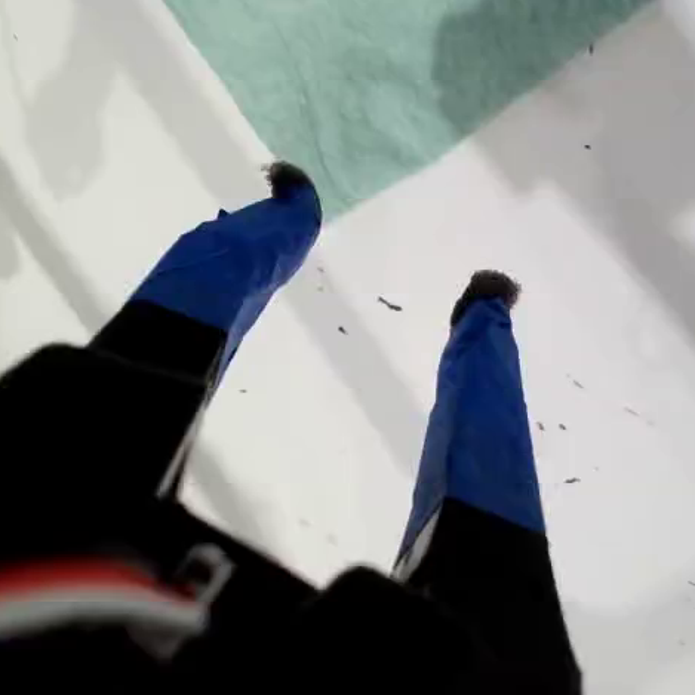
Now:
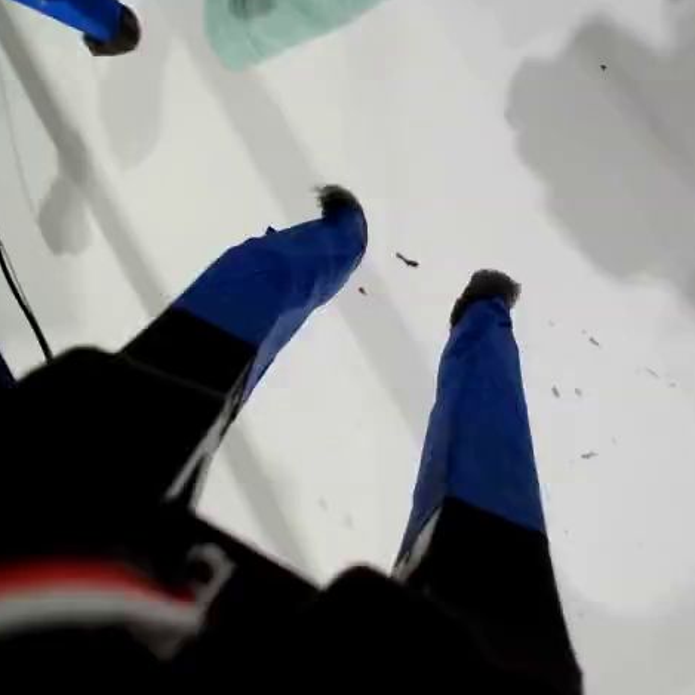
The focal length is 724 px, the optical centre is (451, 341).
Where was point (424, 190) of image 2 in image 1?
[405, 243]
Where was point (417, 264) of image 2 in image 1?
[400, 308]
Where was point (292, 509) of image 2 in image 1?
[267, 525]
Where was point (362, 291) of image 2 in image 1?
[342, 330]
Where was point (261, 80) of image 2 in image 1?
[222, 127]
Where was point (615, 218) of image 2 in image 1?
[597, 279]
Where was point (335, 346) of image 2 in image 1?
[312, 379]
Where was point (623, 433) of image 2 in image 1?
[603, 461]
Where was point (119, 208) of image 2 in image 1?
[56, 238]
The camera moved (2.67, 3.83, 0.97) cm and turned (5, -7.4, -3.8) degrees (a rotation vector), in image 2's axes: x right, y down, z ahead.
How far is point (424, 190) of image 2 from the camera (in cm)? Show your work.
In image 1: (405, 243)
Lens distortion: small
Without the rotation = (405, 243) rotated by (-5, 7.4, 3.8) degrees = (503, 307)
Disparity in y = 307 − 190 = 117 px
Pixels from centre = 307 − 341 = -34 px
Depth = (focal length × move down − pixels from centre × move ahead) ÷ disparity = (724 × 3.83 − (-34) × 0.97) ÷ 117 = (2772.92 − (-32.98)) ÷ 117 = 2805.9 ÷ 117 = 24.0 cm
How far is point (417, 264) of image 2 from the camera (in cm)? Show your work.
In image 1: (400, 308)
Lens distortion: small
Without the rotation = (400, 308) rotated by (-5, 7.4, 3.8) degrees = (494, 371)
Disparity in y = 371 − 264 = 107 px
Pixels from centre = 371 − 341 = 30 px
Depth = (focal length × move down − pixels from centre × move ahead) ÷ disparity = (724 × 3.83 − 30 × 0.97) ÷ 107 = (2772.92 − 29.1) ÷ 107 = 2743.82 ÷ 107 = 25.6 cm
